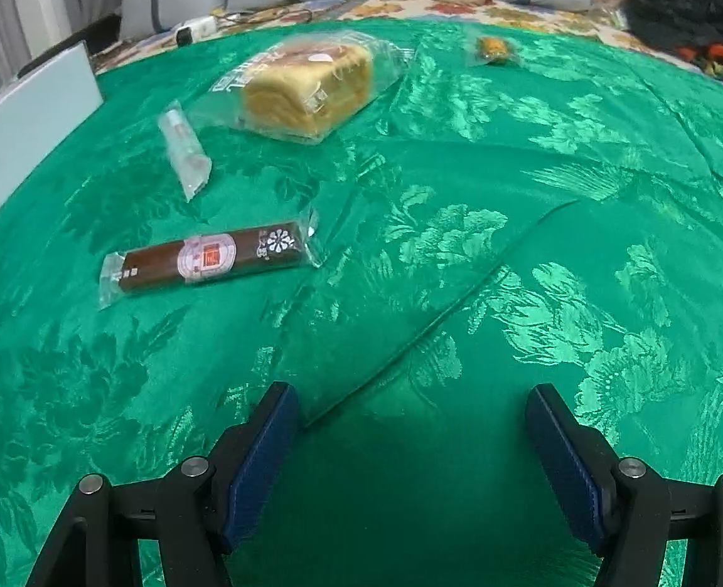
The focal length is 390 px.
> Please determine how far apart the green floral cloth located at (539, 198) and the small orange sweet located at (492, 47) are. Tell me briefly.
About 22.4 centimeters.
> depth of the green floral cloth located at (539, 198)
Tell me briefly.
I'd say 17.6 centimeters.
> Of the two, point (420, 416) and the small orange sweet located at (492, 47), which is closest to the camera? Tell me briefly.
Point (420, 416), I think.
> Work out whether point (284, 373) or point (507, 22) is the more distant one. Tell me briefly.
That's point (507, 22).
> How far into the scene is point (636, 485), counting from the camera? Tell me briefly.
About 5.9 centimeters.
